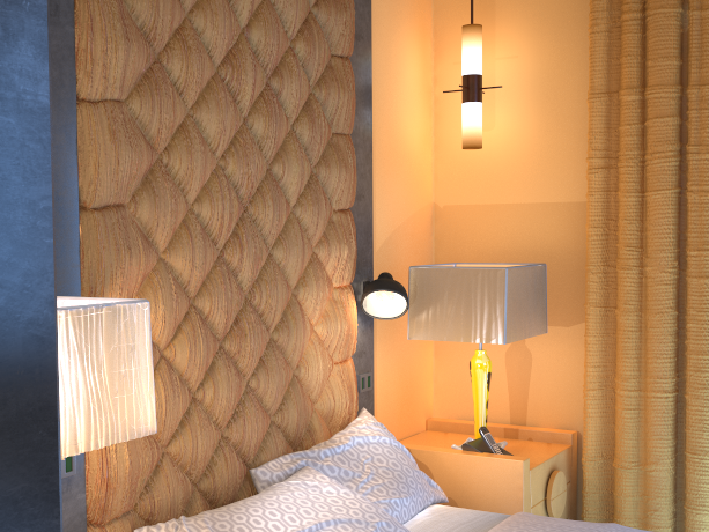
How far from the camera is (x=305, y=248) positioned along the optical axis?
12.1 ft

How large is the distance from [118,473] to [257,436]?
2.26 ft

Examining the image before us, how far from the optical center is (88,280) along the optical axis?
2.76 metres

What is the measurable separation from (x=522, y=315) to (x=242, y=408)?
4.30 ft

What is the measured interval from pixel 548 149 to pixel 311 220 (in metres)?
1.37

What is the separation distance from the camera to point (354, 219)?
13.4 ft

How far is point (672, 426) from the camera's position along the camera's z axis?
4.19 metres

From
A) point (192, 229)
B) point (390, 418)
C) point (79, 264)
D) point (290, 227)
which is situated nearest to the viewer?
point (79, 264)

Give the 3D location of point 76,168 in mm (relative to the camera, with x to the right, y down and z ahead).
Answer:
(-751, -265, 2742)

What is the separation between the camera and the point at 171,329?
3.04m

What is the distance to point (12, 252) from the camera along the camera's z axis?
3.33ft

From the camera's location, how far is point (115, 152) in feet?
9.19

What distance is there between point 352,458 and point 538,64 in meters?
2.01

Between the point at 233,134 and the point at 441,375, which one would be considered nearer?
the point at 233,134

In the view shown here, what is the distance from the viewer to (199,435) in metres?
3.15

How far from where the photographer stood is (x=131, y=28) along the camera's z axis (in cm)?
287

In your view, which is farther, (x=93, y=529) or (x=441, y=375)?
(x=441, y=375)

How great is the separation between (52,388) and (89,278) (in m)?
1.75

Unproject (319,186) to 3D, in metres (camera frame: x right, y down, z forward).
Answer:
(-0.13, -0.29, 3.79)

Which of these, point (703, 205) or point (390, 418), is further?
point (390, 418)

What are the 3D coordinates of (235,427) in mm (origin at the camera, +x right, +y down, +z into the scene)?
(-392, 531, 3343)

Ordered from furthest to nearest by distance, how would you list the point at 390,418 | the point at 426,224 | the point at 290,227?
the point at 426,224 > the point at 390,418 > the point at 290,227

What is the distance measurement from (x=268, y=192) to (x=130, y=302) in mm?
1386
